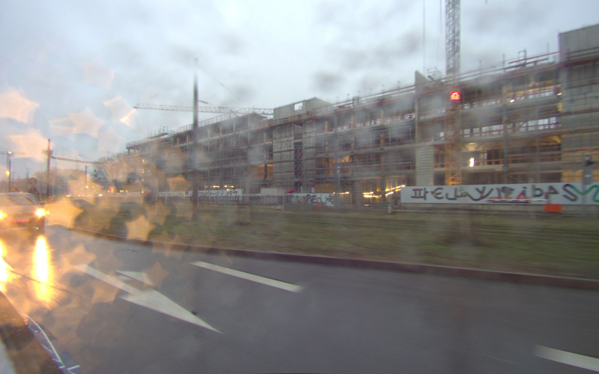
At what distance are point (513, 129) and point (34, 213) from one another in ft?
149

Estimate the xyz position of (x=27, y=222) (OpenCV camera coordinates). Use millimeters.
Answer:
(-11366, 1518, 13249)

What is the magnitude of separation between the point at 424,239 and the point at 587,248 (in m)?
4.51

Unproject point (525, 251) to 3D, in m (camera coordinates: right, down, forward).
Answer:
(5.78, 1.61, 7.78)

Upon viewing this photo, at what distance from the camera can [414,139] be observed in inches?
1992

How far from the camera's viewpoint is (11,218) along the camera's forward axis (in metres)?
12.8

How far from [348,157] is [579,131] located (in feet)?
96.4

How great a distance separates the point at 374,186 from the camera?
58.4 metres

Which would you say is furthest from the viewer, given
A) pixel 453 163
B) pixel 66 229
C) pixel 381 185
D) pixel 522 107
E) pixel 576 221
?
pixel 381 185

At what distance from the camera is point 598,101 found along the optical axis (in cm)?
3253

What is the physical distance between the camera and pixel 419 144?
148 feet

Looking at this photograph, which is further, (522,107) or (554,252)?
(522,107)

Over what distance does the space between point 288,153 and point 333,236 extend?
5139cm

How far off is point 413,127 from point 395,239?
41403 millimetres

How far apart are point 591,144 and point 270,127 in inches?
1953

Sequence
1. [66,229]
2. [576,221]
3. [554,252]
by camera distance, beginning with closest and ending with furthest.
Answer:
1. [554,252]
2. [66,229]
3. [576,221]

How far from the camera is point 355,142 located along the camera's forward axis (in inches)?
1977

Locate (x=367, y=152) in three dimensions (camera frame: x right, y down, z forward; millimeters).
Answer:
(11828, -5316, 50523)

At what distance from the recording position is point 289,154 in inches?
2438

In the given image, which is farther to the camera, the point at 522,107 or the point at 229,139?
the point at 229,139

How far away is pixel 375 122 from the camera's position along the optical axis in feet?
163

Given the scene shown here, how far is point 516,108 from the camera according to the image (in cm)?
3760
